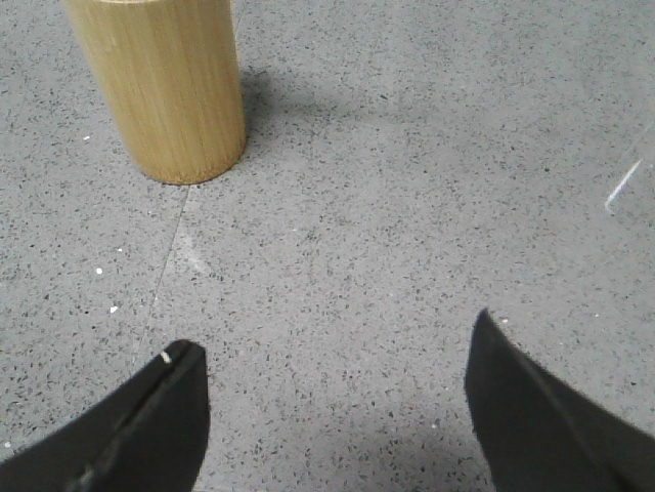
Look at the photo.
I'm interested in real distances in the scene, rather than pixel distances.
- What's the spatial distance between the point at 564,406 and the point at 121,19?
- Roughly 23.0 cm.
- What's the spatial distance between the point at 279,312 and the point at 74,149?
- Roughly 18.6 cm.
- What's the spatial distance between the point at 336,200 and the point at 416,409?
- Roughly 13.7 cm.
